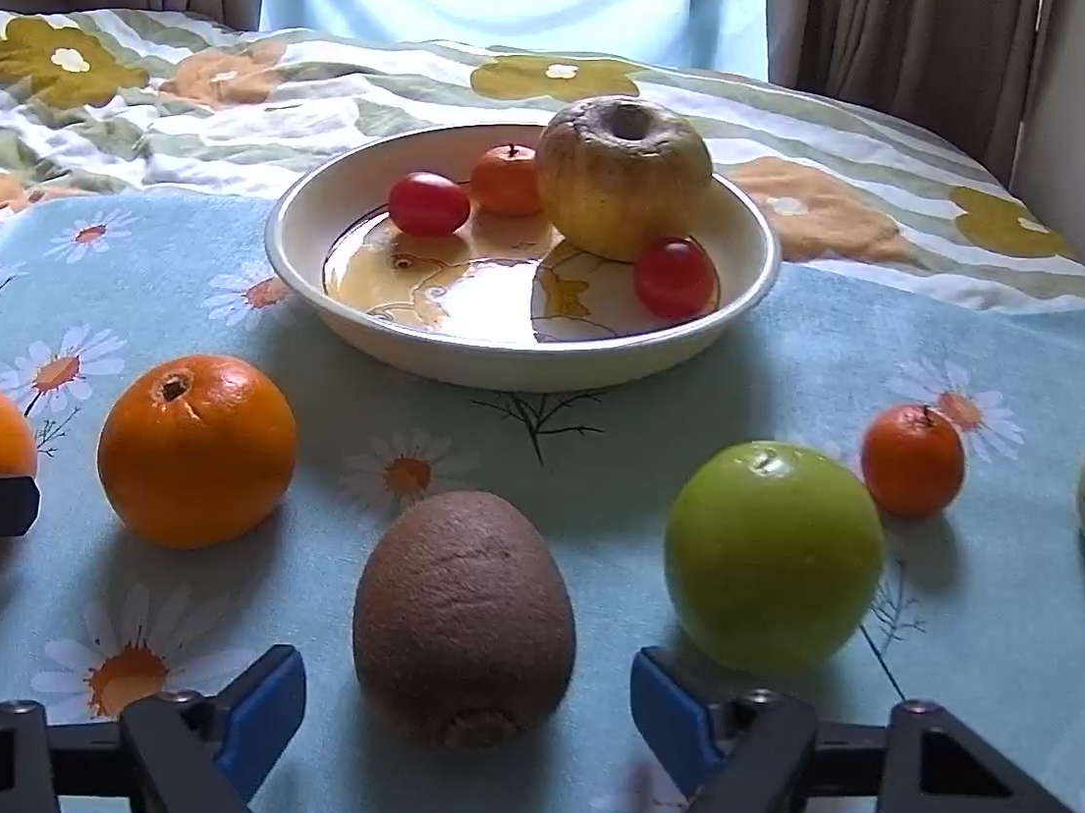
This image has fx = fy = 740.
Q1. Where is the bowl at (500, 305) vertically in the frame compared to the yellow apple at (620, 168), up or down?
A1. down

Q2. Should the green apple at (773, 531) be slid right or left to be centred horizontally, assuming the camera doesn't move?
A2. left

Q3. Where is the green apple at (773, 531) relative to the kiwi at (461, 633) in the image, left or right?
A3. right

Q4. The bowl at (500, 305) is fixed in place. Closer to the camera or farther from it: which way does the green apple at (773, 531) have to go to reach it?
A4. farther

Q5. Someone wants to drag the bowl at (500, 305) to the green apple at (773, 531). Do they drag it right or left in the picture?
A5. right

Q6. Quick one: the kiwi at (461, 633) wider than 3 cm? (Y/N)
A6. Y

Q7. Where the yellow apple at (620, 168) currently is, that's where the green apple at (773, 531) should go; what's the move in the camera's left/right, up/down and forward/back directions? In centimetres, please.
A7. 1.0 cm to the left, then 12.7 cm up, then 9.8 cm forward

Q8. quick depth q: does the yellow apple at (620, 168) need to go farther from the cam or closer to the cam to get to the kiwi at (461, 633)?
A8. closer

